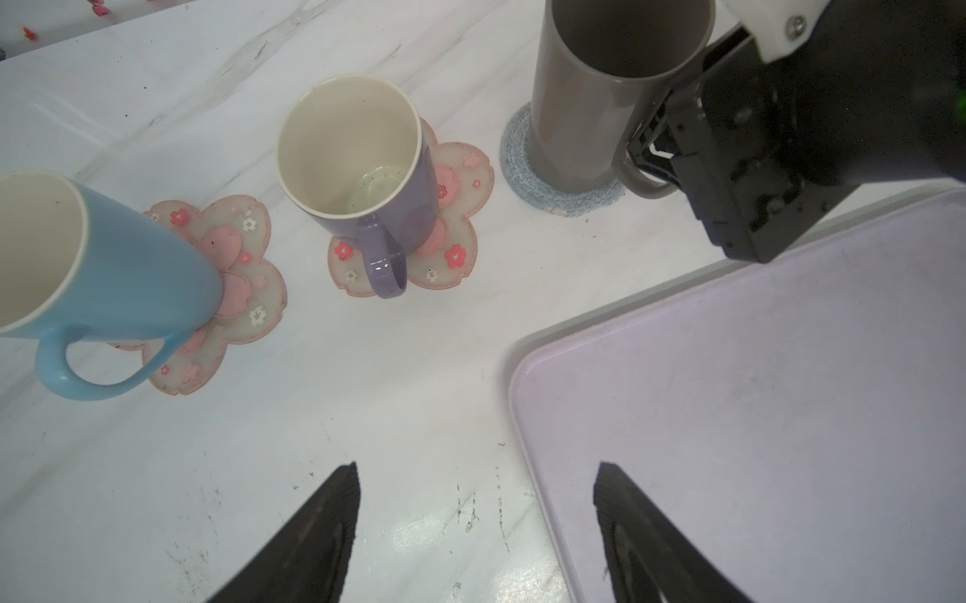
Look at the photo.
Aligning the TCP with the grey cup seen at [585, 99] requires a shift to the right.
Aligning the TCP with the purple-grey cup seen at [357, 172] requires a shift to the left.
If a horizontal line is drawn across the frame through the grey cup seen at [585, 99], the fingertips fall below it.
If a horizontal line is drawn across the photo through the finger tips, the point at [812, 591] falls below it.
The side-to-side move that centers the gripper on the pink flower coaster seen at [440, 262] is 3.0 cm left.
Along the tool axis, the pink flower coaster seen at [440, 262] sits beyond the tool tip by 18.7 cm.
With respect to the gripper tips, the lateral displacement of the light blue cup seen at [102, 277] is 19.7 cm left.
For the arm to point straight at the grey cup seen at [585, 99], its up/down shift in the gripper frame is 9.3 cm up.
